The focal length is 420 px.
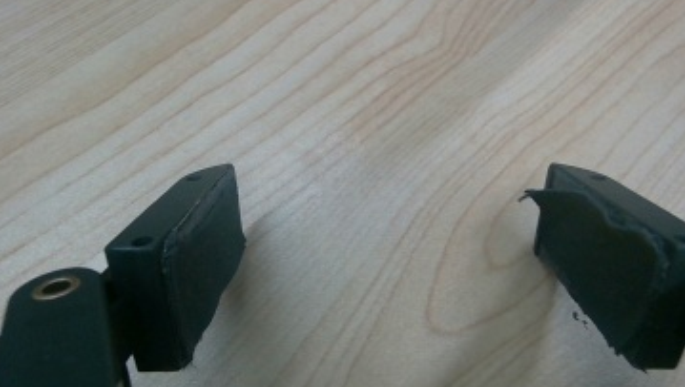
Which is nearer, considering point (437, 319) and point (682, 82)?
point (437, 319)

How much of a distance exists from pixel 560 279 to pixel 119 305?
0.296 feet

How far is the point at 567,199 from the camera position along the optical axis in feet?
0.26

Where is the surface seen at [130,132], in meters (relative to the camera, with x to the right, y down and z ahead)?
(-0.061, -0.018, 0.123)

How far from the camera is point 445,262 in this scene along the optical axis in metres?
0.10

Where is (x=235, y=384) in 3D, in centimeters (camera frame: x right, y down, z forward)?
(-2.4, 4.3, 9.3)

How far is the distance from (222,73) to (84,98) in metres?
0.04

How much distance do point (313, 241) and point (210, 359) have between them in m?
0.04

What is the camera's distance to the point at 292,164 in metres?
0.12

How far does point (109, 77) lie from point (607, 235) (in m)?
0.14

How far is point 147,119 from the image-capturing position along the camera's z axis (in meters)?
0.12

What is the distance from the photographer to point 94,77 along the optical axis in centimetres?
13.2

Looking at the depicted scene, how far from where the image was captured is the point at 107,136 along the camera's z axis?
12.2 cm

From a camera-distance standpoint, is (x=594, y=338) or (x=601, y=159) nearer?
(x=594, y=338)

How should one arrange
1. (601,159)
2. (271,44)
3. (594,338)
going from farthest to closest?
(271,44) → (601,159) → (594,338)

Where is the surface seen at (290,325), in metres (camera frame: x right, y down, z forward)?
(-0.012, 0.031, 0.098)

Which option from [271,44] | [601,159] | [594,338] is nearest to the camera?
[594,338]

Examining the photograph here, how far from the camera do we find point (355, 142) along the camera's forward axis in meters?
0.12

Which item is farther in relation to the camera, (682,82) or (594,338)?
(682,82)

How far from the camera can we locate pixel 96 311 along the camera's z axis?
58 mm

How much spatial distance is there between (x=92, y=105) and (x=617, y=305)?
14.3 centimetres

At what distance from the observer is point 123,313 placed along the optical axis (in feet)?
0.21

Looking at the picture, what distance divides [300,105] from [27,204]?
0.08 m
